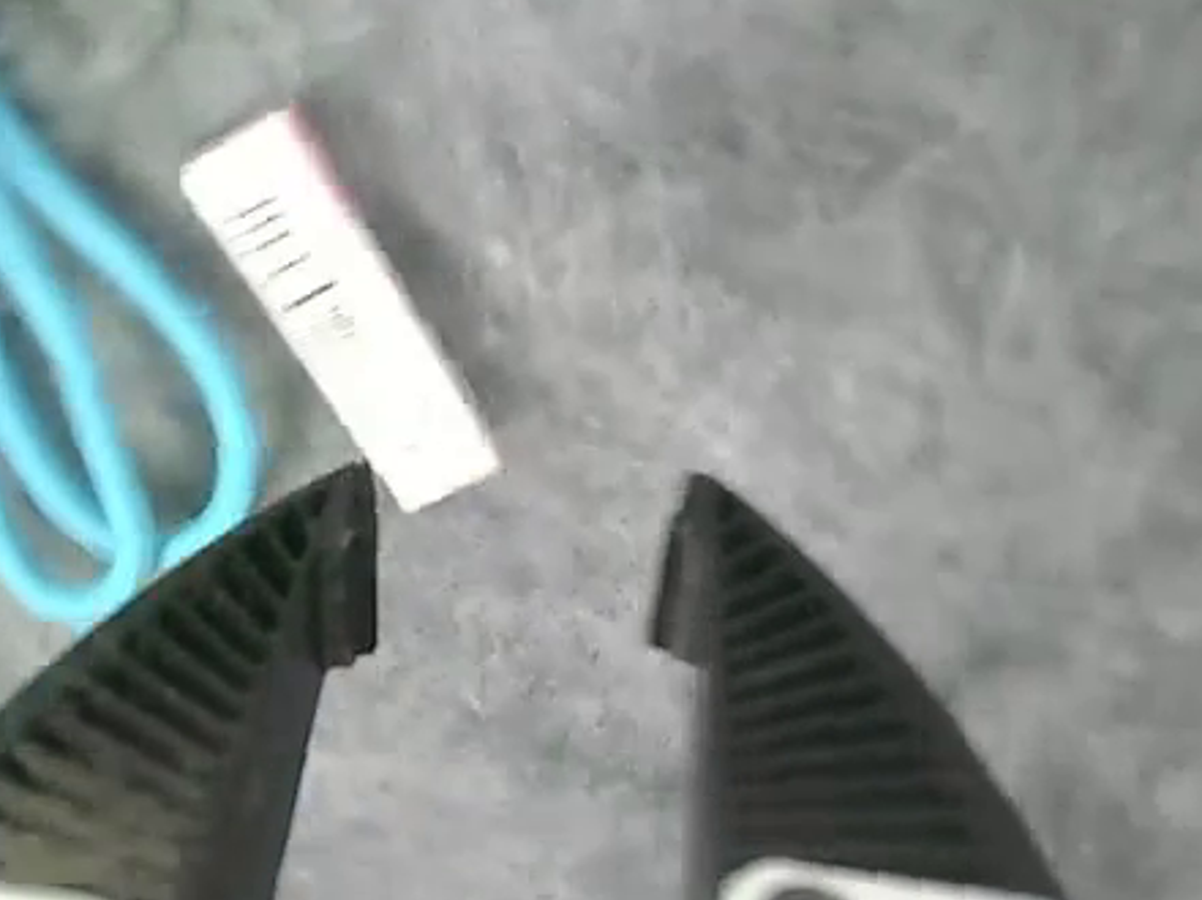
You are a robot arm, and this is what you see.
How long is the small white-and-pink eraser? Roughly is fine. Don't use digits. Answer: six centimetres
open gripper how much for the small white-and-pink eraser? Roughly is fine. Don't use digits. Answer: two centimetres
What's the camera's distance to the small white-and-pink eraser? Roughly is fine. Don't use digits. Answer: eighteen centimetres
